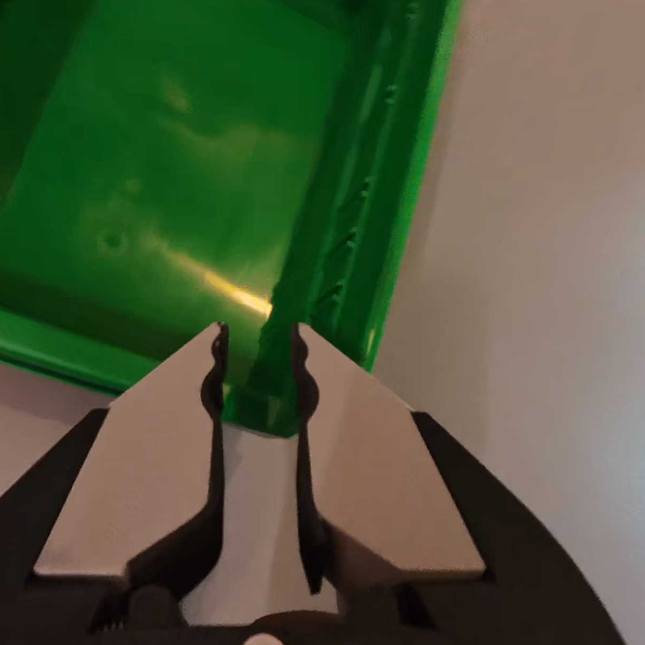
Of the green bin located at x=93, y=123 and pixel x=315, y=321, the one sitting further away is the green bin located at x=93, y=123.
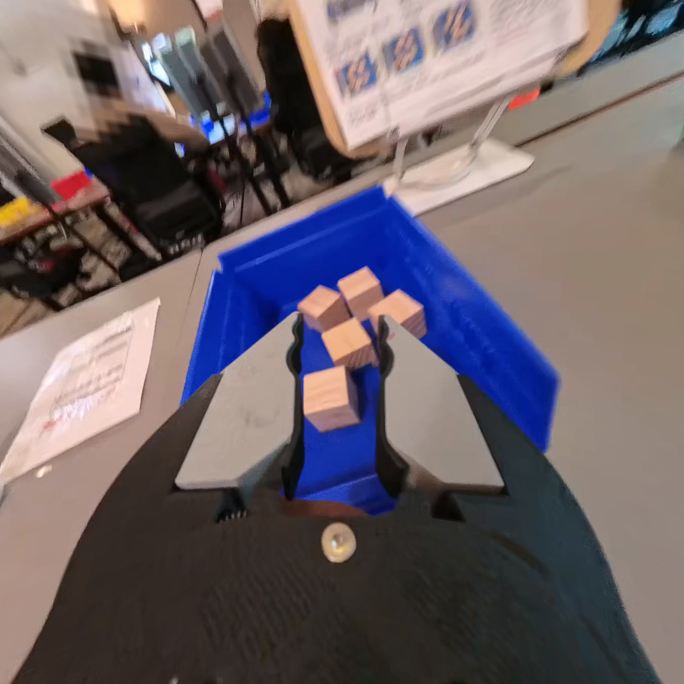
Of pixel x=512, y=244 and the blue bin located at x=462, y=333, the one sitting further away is pixel x=512, y=244.
